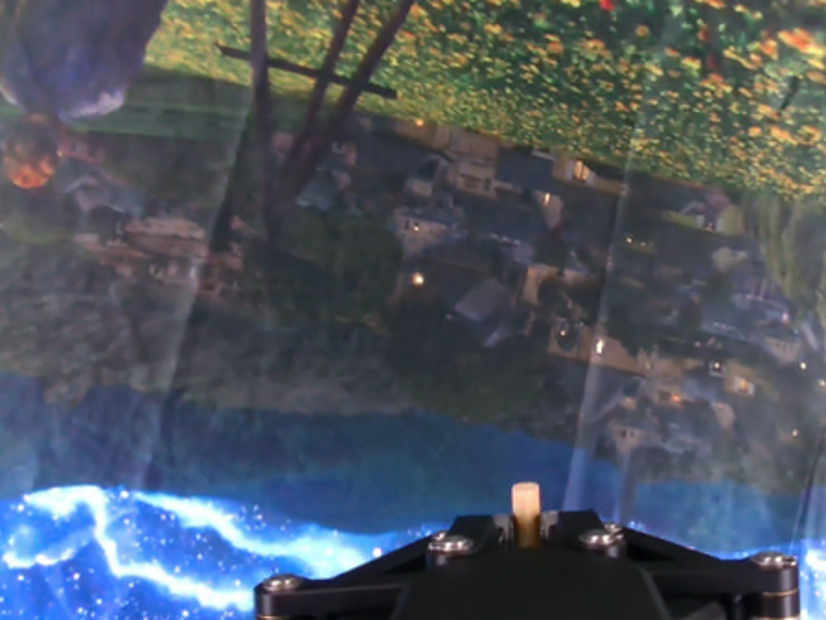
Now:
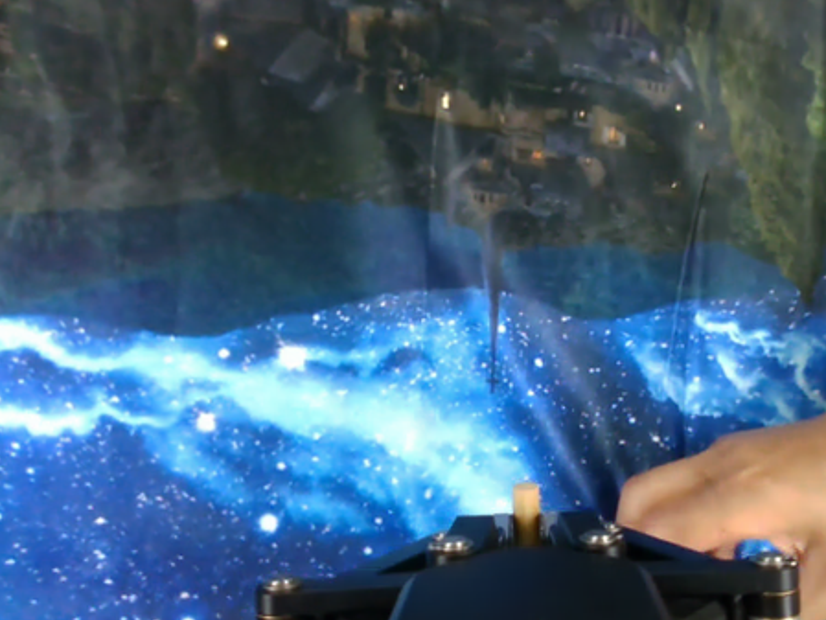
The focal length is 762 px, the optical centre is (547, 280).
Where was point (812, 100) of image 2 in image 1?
out of view
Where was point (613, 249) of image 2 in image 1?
[737, 487]
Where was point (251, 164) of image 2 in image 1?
[427, 385]
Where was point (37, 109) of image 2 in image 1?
[254, 320]
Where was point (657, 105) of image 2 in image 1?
[784, 363]
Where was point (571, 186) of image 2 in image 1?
[703, 428]
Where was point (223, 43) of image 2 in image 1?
[419, 281]
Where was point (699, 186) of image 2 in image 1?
[818, 435]
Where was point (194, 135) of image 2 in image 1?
[383, 355]
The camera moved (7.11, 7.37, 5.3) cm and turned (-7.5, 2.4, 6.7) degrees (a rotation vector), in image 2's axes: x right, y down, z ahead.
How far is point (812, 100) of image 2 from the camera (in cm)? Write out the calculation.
In image 1: out of view, so can't triangulate
Depth ≈ 48.7 cm
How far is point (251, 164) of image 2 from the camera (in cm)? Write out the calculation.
In image 1: (427, 385)
Lens distortion: small
Without the rotation = (427, 385) rotated by (7.5, -2.4, -6.7) degrees = (403, 300)
Parallax in x = 403 − 251 = 152 px
Pixels from centre = 403 − 547 = -144 px
Depth = (focal length × move right − pixels from centre × move ahead) / parallax = (762 × 7.11 − (-144) × 5.3) / 152 = (5417.82 − (-763.2)) / 152 = 6181.02 / 152 = 40.7 cm
